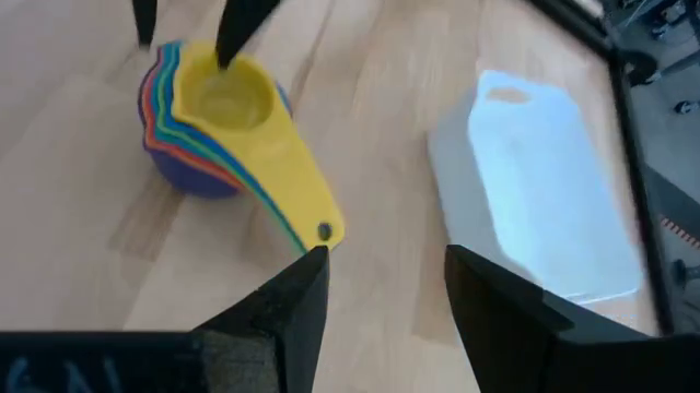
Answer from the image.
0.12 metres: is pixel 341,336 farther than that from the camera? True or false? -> true
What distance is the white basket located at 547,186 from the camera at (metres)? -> 0.360 metres
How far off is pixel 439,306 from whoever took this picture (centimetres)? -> 29.2 centimetres
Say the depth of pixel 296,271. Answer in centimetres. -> 8.4 centimetres
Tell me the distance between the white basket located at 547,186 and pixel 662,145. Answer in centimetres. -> 353.7 centimetres
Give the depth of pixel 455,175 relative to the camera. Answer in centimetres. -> 30.6 centimetres
